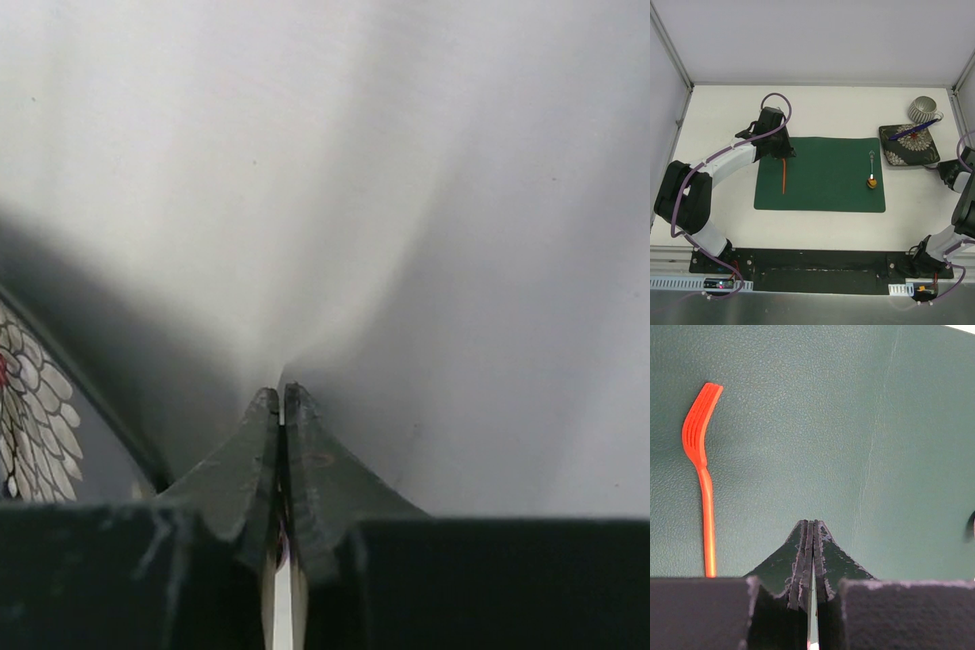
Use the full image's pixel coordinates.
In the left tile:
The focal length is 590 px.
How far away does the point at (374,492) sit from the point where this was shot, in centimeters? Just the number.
8.3
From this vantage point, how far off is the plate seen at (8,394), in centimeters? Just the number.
18.8
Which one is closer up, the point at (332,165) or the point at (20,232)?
point at (332,165)
